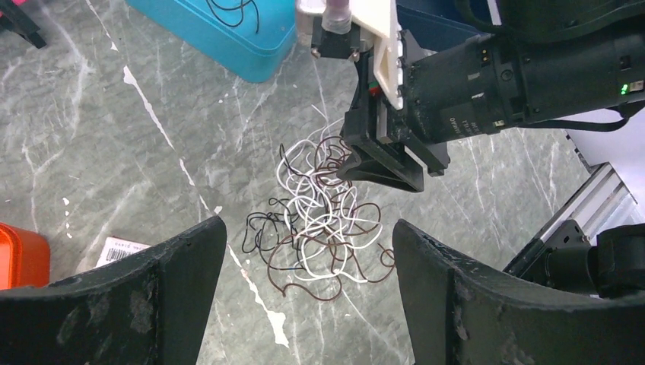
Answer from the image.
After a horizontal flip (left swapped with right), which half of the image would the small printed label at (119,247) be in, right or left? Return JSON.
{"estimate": "right"}
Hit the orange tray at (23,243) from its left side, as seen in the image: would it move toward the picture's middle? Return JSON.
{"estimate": "yes"}
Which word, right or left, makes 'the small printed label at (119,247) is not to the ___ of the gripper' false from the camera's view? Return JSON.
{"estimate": "left"}
